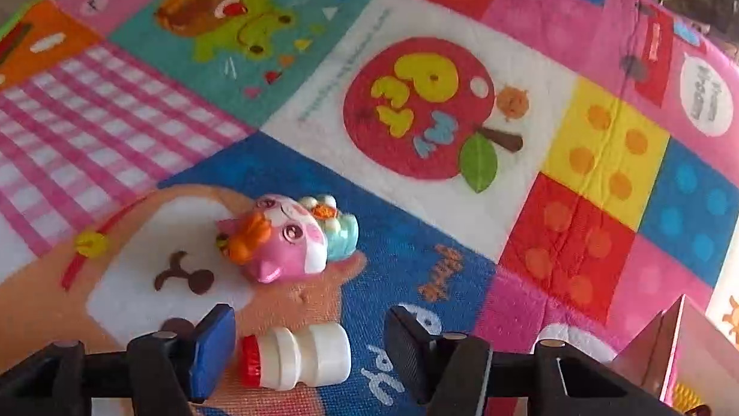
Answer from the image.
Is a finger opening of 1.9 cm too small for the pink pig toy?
Yes.

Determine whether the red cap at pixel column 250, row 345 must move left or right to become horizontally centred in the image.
Right.

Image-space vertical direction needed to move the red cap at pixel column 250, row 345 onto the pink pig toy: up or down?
Up.

